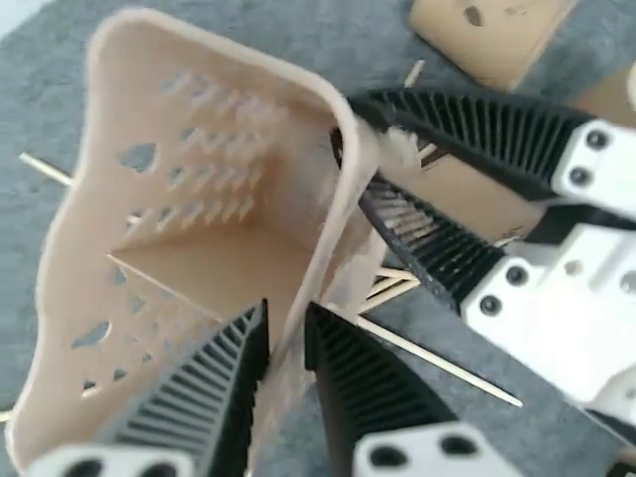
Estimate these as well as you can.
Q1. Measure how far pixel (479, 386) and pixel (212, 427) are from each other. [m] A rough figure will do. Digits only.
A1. 0.27

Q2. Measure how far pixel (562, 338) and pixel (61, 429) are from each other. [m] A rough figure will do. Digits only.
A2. 0.18

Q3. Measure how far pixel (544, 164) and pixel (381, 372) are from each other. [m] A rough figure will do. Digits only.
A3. 0.09

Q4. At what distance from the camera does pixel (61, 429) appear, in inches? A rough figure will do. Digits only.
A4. 7

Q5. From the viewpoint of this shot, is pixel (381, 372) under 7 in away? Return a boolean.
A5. True

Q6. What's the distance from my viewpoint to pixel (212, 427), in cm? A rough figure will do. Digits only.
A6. 8

